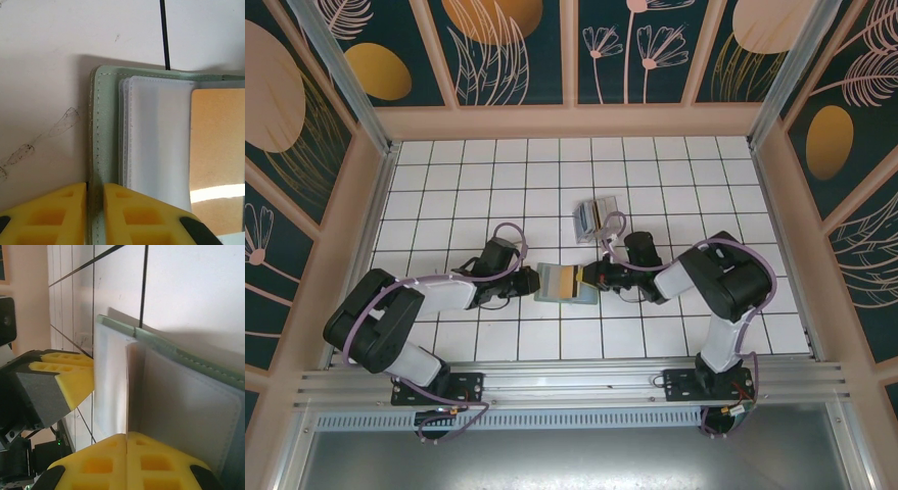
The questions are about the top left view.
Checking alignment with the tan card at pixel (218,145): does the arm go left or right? right
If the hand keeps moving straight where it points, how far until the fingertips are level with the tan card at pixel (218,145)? ~0.03 m
